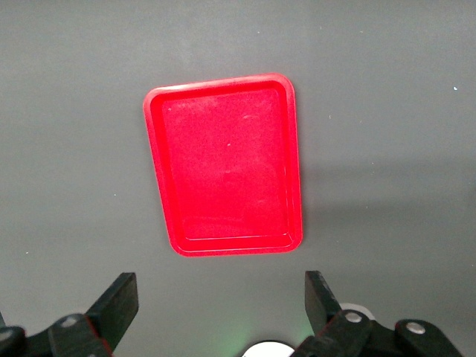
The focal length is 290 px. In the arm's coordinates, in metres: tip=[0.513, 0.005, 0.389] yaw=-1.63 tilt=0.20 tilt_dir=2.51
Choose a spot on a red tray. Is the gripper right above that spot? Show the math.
Red tray: pixel (227, 167)
Where the gripper would land: (257, 161)
Offset right in the picture ≈ -0.056 m
Offset up in the picture ≈ -0.012 m
Picture right, in the arm's axes = (cos(yaw), sin(yaw)) = (cos(-1.63), sin(-1.63)) = (-0.059, -0.998)
Picture up, in the arm's axes = (-sin(yaw), cos(yaw)) = (0.998, -0.059)
Move = offset right * picture right + offset up * picture up = -0.056 * (-0.059, -0.998) + (-0.012) * (0.998, -0.059) = (-0.009, 0.057) m
Target = tip + move = (0.513, 0.005) + (-0.009, 0.057) = (0.504, 0.062) m
Distance to move = sqrt((-0.009)^2 + 0.057^2) = 0.058 m
Lined up (within 0.02 m)? 0.058 >= 0.02, so no
